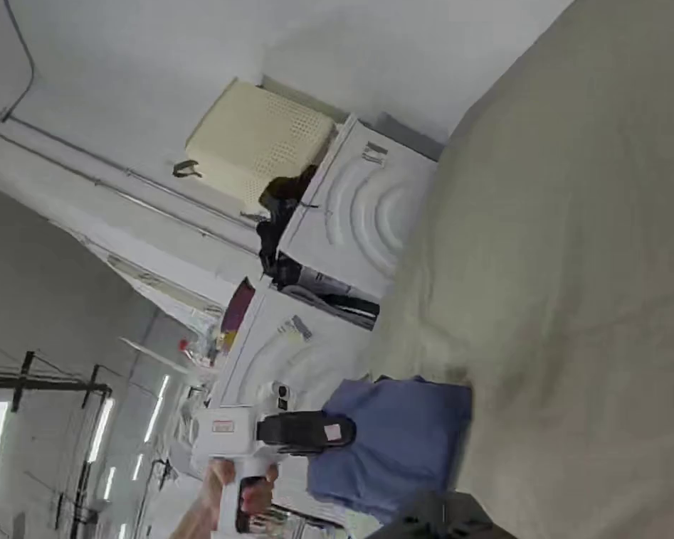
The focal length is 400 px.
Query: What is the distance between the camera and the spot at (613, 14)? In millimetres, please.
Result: 438 mm
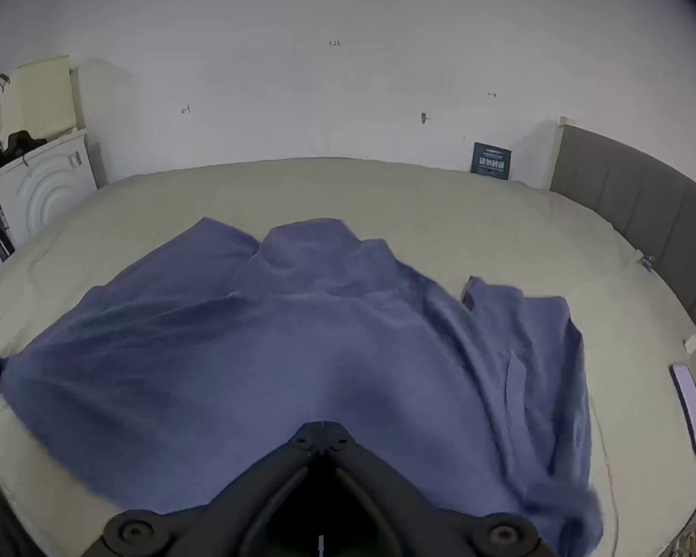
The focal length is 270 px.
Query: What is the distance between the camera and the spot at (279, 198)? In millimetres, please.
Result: 553 mm
